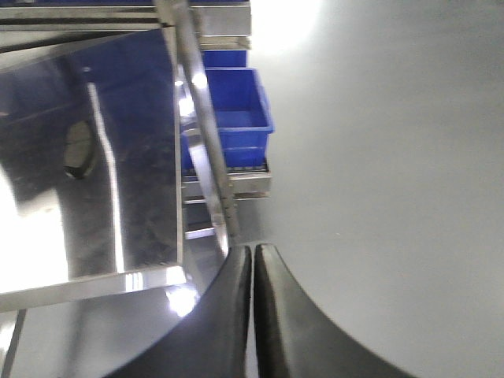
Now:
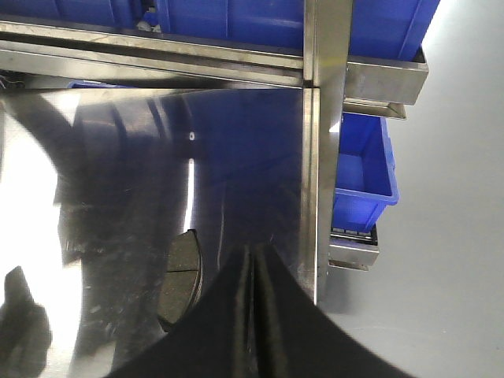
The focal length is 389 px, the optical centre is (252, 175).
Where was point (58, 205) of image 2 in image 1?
out of view
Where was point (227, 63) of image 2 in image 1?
[98, 19]
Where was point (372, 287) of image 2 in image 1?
[276, 213]
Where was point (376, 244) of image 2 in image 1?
[267, 171]
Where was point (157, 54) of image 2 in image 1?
[37, 21]
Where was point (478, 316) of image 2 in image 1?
[358, 213]
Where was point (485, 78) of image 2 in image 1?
[344, 37]
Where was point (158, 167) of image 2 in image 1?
[52, 94]
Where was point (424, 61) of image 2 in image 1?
out of view
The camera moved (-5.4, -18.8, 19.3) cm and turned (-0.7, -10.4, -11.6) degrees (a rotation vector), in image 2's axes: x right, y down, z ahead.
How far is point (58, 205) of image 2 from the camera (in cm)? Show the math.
Match in image 1: out of view, so can't triangulate
Depth by eye ~ 48.5 cm
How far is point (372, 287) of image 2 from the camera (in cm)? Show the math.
Match in image 1: (276, 213)
Lens distortion: small
Without the rotation = (276, 213) rotated by (0.7, 10.4, 11.6) degrees = (340, 221)
Disparity in y = 221 - 287 = -66 px
Pixels from centre = 221 - 175 = 46 px
Depth = (focal length * move down - pixels from centre * move ahead) / disparity = (389 * (-18.8) - 46 * 19.3) / (-66) = (-7313.2 - 887.8) / (-66) = -8201 / (-66) = 124.3 cm
